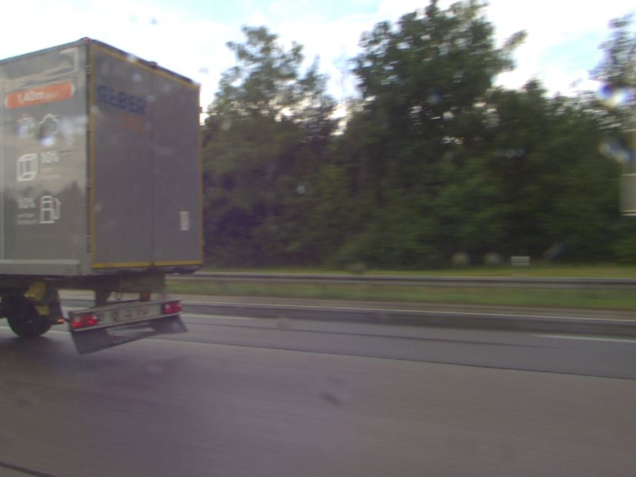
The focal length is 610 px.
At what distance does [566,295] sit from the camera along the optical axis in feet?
62.7

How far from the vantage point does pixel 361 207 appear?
32.2 m

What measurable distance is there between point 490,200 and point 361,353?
2205 centimetres

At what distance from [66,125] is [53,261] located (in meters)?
1.65

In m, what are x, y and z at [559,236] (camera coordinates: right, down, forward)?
(11.78, -0.05, 32.75)

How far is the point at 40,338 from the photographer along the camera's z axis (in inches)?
391

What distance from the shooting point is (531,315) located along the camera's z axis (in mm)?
15848

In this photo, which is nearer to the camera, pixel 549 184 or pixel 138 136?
pixel 138 136

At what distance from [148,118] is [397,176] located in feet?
83.5

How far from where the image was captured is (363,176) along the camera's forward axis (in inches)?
1375

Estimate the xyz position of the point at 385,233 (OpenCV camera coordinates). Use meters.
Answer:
(3.17, -0.22, 30.80)

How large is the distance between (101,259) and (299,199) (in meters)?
26.9

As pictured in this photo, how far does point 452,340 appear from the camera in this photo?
11.1 m

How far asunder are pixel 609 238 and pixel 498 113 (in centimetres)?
766

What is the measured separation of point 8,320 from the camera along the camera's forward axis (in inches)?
295

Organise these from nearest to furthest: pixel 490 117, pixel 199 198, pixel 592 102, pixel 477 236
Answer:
pixel 199 198, pixel 477 236, pixel 490 117, pixel 592 102

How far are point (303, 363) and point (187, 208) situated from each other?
2.61 metres

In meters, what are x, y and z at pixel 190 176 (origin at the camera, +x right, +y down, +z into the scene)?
(-1.61, -0.76, 7.57)

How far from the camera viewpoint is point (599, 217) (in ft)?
98.0

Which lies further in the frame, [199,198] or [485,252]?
[485,252]

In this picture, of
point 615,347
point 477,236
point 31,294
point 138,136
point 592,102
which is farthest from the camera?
point 592,102

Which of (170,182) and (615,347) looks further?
(615,347)

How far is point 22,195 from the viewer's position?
750 centimetres
